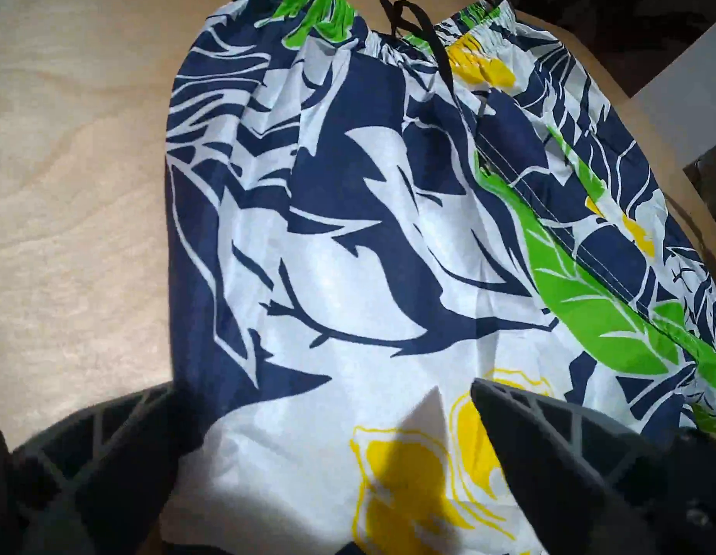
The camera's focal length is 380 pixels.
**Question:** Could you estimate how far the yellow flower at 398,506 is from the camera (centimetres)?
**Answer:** 11.8 centimetres

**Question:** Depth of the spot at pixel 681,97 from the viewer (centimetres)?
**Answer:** 72.0 centimetres

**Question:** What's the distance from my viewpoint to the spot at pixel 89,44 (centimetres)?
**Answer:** 15.4 centimetres

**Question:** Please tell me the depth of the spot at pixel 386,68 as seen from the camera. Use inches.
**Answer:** 7.7 inches

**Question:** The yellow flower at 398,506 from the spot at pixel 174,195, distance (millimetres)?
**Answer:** 129 millimetres

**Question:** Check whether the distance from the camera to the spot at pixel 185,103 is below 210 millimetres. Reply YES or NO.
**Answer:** YES

